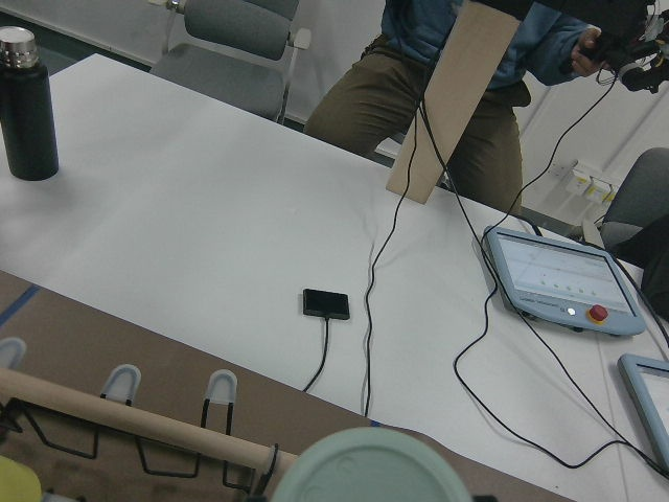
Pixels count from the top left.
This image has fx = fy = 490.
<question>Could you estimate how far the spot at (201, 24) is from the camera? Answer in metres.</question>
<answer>1.936 metres.</answer>
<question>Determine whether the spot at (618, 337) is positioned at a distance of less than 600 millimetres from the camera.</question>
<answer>No.</answer>
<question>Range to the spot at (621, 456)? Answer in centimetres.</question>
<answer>72.9 centimetres.</answer>
